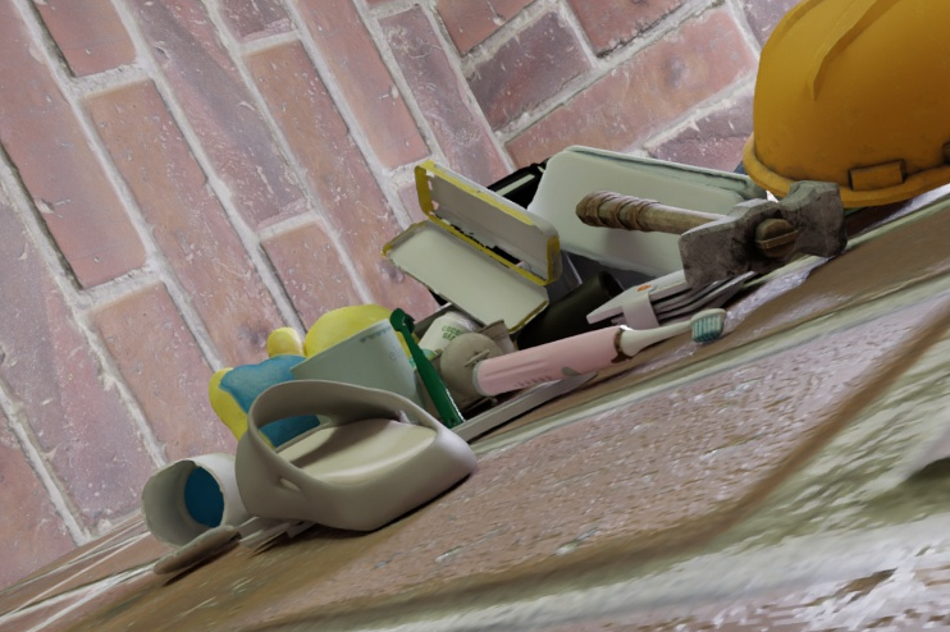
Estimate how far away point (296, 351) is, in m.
1.075
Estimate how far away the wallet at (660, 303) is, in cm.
84.5
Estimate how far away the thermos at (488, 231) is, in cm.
123.1
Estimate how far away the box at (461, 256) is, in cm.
110.5
